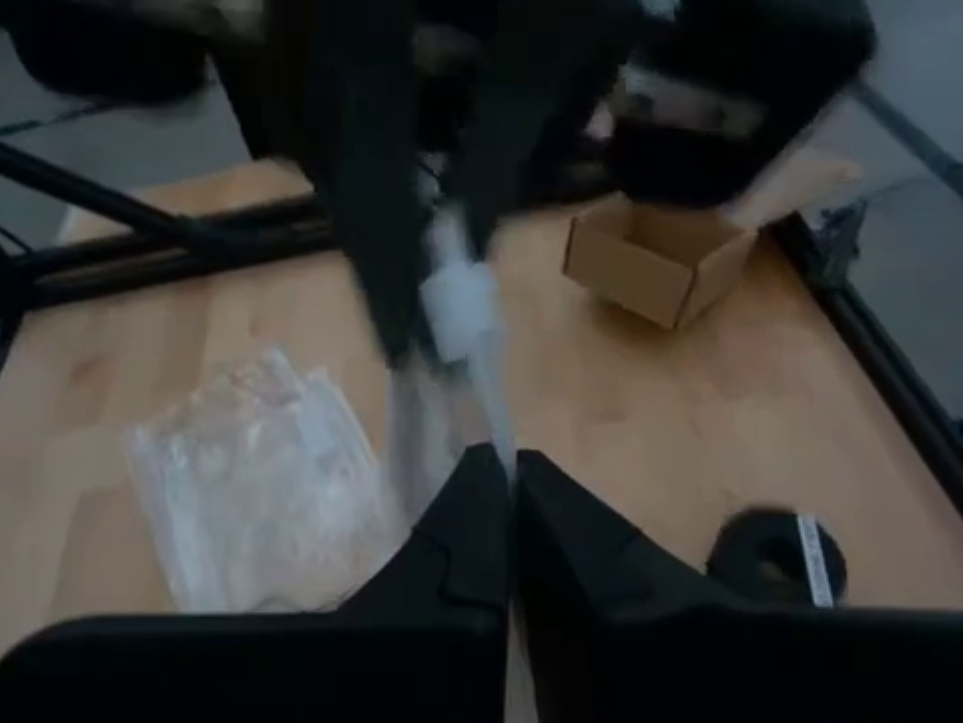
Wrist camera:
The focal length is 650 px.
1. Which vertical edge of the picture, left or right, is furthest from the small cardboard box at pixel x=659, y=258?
left
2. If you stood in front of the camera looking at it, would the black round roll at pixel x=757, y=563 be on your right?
no
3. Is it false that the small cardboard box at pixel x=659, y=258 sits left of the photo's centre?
yes
